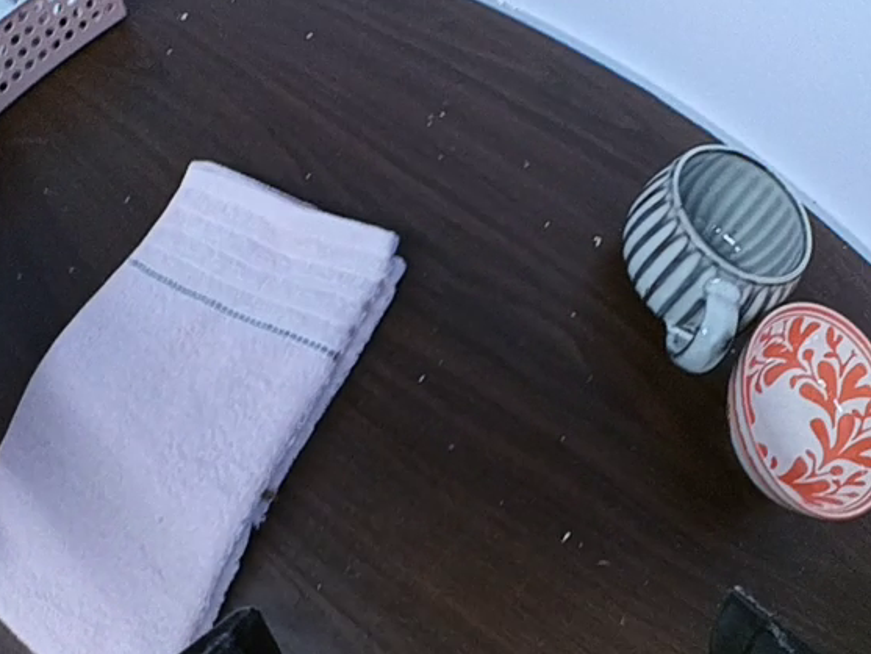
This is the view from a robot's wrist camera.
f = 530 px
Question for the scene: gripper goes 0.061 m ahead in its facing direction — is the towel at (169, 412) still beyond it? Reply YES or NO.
YES
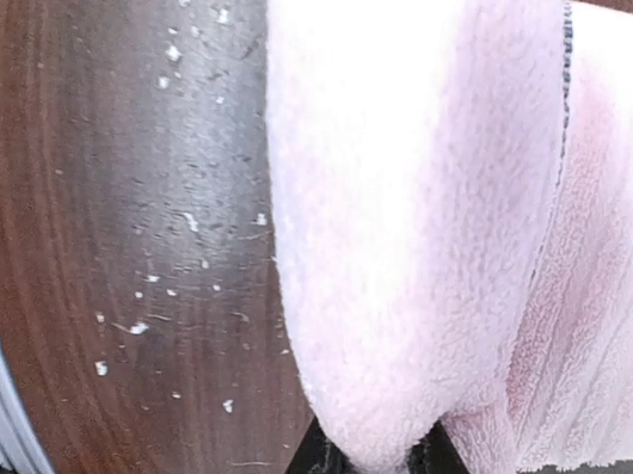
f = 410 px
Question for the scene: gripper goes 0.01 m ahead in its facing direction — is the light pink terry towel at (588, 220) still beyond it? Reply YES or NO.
YES
